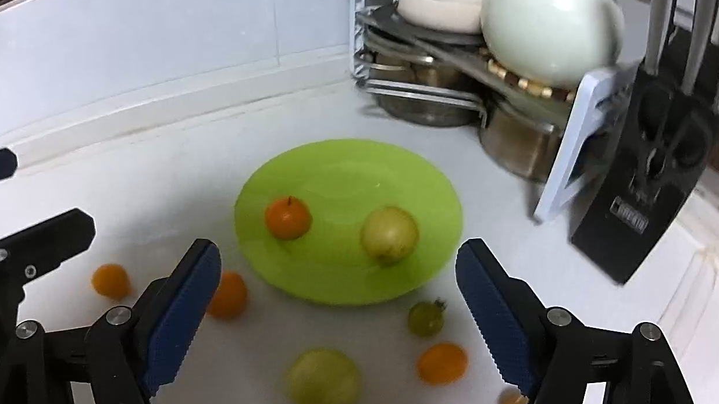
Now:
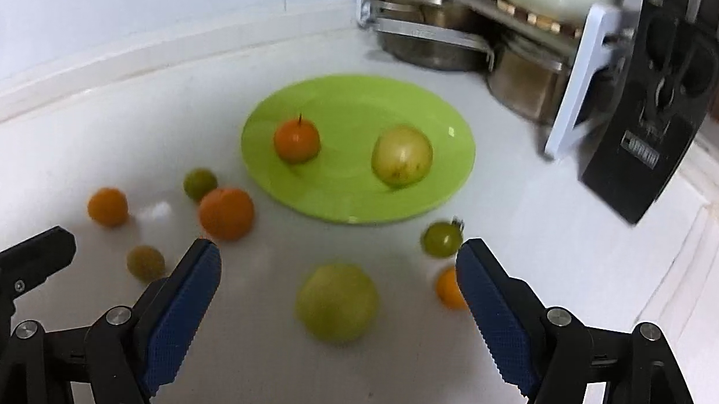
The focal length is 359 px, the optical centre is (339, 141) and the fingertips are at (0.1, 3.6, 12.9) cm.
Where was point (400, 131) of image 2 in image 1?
[387, 212]
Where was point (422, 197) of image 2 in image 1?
[407, 277]
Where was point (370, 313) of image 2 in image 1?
[354, 392]
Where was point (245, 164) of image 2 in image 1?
[237, 240]
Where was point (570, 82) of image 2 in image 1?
[562, 146]
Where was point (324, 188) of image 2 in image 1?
[313, 268]
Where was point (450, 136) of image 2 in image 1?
[438, 207]
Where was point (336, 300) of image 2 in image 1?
[323, 381]
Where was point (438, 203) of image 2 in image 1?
[423, 281]
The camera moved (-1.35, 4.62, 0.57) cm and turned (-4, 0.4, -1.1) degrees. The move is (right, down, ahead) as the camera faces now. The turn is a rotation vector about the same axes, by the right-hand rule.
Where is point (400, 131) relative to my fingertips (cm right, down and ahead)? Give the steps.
In image 1: (387, 212)
Lens distortion: small
Corrected for the turn = (387, 212) rotated by (4, -0.4, 1.1) degrees = (383, 187)
Parallax in y = 187 - 131 = 56 px
Pixels from centre = 187 - 141 = 46 px
Depth = (focal length · move down - pixels from centre · move ahead) / parallax = (359 · 4.62 - 46 · 0.57) / 56 = (1658.58 - 26.22) / 56 = 1632.36 / 56 = 29.1 cm
Right of the camera = (x - centre x) · depth / focal length = (400 - 339) · 29.1 / 359 = 4.9 cm
Down from the camera = (y - centre y) · depth / focal length = (131 - 141) · 29.1 / 359 = -0.8 cm
Offset = (right, down, depth) - fingertips = (4.9, -0.8, 29.1) - (0.1, 3.6, 12.9) = (4.8, -4.4, 16.2) cm
Between the fingers? no
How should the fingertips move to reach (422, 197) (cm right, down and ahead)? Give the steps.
In image 1: (407, 277)
Lens distortion: too large to triangulate
Depth by eye ≈ 27.2 cm
Right of the camera ≈ 6.5 cm
Down from the camera ≈ 4.3 cm
Offset = (right, down, depth) - fingertips = (6.5, 4.3, 27.2) - (0.1, 3.6, 12.9) = (6.4, 0.7, 14.3) cm
Between the fingers? no
